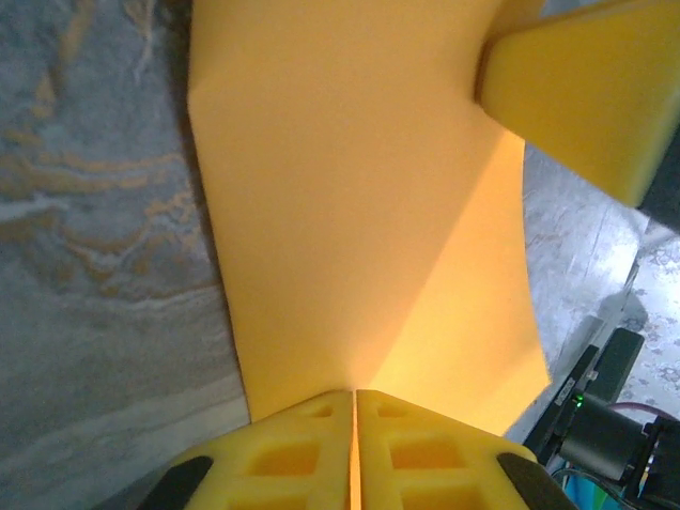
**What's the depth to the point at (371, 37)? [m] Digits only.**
0.064

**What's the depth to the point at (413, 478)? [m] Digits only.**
0.057

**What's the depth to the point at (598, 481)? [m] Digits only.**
0.362

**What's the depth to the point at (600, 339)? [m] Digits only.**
0.501

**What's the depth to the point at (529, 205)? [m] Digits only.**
0.147

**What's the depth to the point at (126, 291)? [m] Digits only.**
0.050

